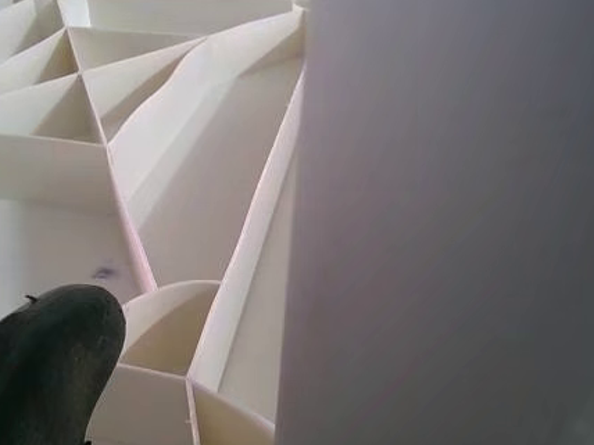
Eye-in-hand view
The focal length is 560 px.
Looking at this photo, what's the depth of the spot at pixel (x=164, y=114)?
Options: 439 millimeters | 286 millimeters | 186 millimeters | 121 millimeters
286 millimeters
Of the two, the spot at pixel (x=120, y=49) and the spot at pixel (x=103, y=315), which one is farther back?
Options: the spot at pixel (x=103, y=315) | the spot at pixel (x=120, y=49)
the spot at pixel (x=120, y=49)
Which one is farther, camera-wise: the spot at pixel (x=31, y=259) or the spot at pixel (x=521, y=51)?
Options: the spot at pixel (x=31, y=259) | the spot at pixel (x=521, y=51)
the spot at pixel (x=31, y=259)
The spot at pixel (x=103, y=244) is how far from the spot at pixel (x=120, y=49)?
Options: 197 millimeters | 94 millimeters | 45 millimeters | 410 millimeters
197 millimeters
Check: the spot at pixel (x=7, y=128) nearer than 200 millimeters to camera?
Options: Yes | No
No
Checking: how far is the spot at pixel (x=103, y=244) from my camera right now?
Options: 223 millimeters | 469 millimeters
223 millimeters
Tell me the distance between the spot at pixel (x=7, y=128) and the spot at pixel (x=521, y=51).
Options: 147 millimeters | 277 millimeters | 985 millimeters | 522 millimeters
277 millimeters
